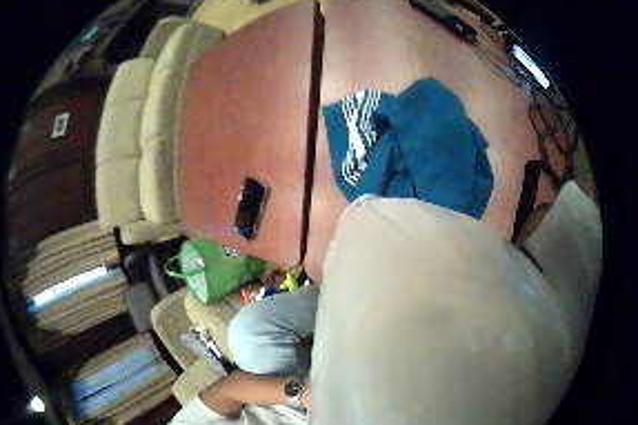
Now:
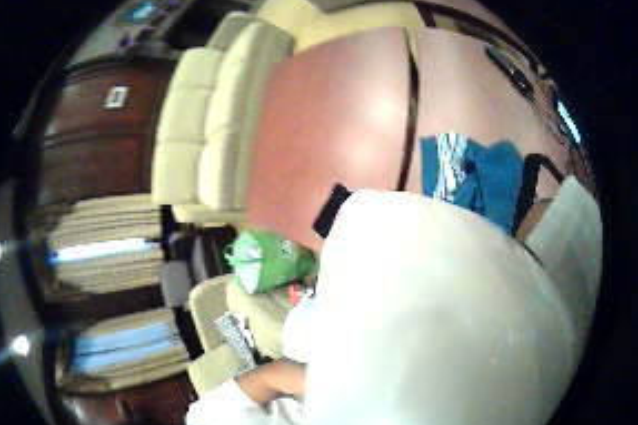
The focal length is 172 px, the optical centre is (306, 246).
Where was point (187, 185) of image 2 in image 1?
[131, 204]
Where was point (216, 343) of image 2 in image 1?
[192, 359]
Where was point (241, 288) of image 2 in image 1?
[196, 299]
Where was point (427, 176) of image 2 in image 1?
[333, 149]
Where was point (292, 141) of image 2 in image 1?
[209, 141]
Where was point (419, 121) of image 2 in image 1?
[322, 88]
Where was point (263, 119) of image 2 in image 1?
[185, 122]
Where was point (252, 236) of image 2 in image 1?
[191, 246]
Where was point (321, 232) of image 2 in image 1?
[243, 232]
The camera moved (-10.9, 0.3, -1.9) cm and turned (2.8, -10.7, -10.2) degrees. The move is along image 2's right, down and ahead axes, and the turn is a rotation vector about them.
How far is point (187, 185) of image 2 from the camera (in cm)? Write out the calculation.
In image 1: (131, 204)
Lens distortion: too large to triangulate
Depth ≈ 124.2 cm
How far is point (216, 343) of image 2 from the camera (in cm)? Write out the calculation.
In image 1: (192, 359)
Lens distortion: too large to triangulate
Depth ≈ 101.4 cm
